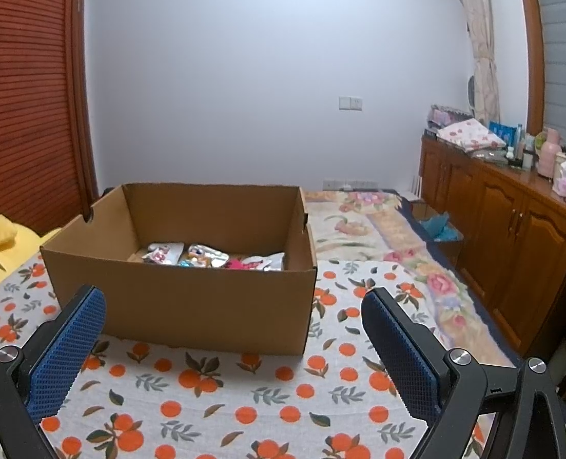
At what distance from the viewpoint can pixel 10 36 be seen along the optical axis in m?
0.596

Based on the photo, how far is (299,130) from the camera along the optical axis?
2.106m

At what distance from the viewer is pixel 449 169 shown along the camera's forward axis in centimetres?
178.2

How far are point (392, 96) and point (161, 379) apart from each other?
7.285 ft

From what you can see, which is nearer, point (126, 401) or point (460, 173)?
point (126, 401)

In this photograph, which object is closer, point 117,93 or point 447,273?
point 447,273

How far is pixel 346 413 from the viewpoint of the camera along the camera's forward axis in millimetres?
270

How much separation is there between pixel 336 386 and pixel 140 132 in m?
2.250

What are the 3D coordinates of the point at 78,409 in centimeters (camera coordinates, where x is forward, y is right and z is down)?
(23.1, -19.4, 19.1)

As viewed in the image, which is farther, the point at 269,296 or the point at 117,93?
the point at 117,93

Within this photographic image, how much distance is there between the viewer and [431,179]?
204.1 cm

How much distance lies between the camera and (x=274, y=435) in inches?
9.76

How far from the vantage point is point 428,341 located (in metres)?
0.085

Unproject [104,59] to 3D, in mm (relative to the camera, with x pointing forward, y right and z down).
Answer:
(1798, -1277, -1241)

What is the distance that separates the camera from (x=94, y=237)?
390 mm

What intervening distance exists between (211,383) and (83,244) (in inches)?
9.83

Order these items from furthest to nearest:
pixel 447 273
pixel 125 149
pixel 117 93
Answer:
1. pixel 125 149
2. pixel 117 93
3. pixel 447 273

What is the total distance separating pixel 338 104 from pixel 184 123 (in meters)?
1.088

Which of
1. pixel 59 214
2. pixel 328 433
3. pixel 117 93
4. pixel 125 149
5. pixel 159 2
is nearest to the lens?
pixel 328 433

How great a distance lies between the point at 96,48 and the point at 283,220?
225.8cm

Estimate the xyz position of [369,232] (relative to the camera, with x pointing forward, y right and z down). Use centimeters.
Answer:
(123.0, 34.6, 1.6)

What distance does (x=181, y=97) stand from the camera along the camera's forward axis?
1.971 metres

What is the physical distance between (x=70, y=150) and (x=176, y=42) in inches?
46.88
